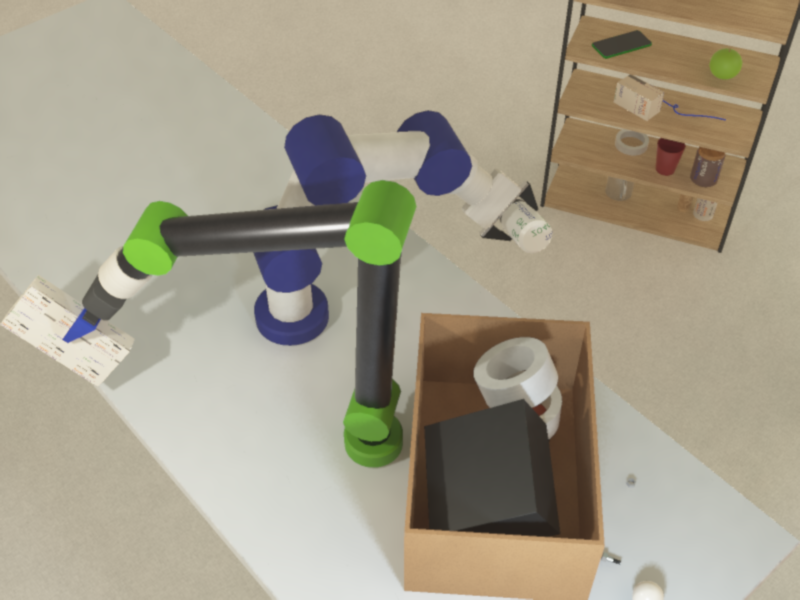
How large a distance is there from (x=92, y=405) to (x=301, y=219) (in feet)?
5.468

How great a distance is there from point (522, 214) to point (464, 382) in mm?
328

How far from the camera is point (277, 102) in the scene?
11.852ft

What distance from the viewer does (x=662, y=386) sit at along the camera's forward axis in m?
2.790

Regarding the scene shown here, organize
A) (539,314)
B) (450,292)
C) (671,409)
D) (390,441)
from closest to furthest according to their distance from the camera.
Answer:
(390,441), (450,292), (671,409), (539,314)

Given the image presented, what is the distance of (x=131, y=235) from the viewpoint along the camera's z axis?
4.593 ft

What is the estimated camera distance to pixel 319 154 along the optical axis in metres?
1.513

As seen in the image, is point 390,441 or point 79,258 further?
point 79,258

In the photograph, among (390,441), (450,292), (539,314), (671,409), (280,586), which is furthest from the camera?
(539,314)

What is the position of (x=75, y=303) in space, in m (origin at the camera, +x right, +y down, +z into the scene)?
(-0.502, 0.005, 1.591)

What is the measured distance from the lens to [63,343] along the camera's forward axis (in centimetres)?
159.7

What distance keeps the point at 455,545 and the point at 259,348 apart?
0.567 meters

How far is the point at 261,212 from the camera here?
1330mm

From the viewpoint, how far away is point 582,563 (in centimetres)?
137.0

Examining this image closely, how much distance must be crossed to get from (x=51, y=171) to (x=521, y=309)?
4.653ft

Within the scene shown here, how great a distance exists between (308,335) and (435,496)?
0.442m

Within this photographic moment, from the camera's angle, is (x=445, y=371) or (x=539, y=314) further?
(x=539, y=314)

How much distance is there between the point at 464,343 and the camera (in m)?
1.632

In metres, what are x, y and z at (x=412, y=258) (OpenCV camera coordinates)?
(0.023, -0.077, 1.905)

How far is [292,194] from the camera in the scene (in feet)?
5.188

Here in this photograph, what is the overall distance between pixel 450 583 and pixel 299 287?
0.534 metres

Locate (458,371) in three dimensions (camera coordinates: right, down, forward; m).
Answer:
(0.096, 0.117, 1.688)

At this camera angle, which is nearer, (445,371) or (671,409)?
(445,371)
